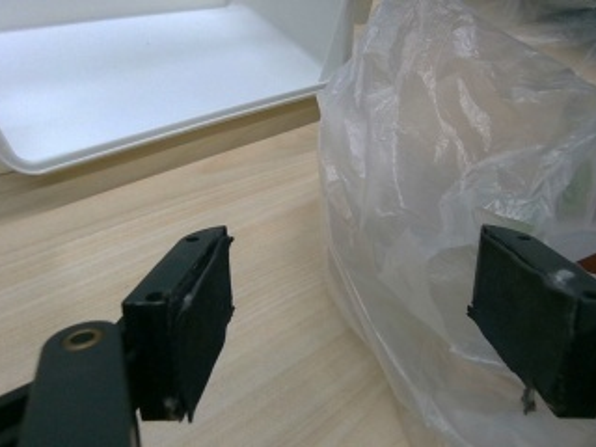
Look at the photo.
Prompt: Estimate the camera's range to the tray near (114, 84).
Response: 12.0 inches.

Prompt: Distance of the plastic bag near (447, 159) from the lens?
Response: 5.6 inches.

Prompt: Has the surface at (548, 360) got more than 1 inch of space between it and the camera?
Response: Yes.

Prompt: At what distance from the camera does the surface at (395, 41) appear?
Response: 6.0 inches.

Prompt: The surface at (224, 395) — depth?
Response: 6.8 inches.

Prompt: Say the depth of the surface at (423, 159).
Response: 5.8 inches.

